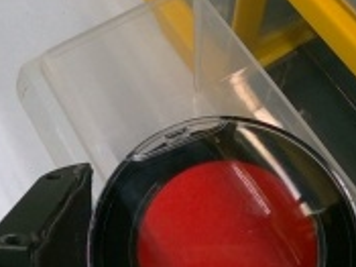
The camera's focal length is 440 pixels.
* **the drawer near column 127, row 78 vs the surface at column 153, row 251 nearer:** surface at column 153, row 251
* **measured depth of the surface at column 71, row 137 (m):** 0.151
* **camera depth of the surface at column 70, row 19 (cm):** 29.7
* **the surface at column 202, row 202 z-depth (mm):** 84
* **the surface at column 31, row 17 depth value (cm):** 29.8
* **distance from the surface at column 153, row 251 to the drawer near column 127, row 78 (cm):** 19.4
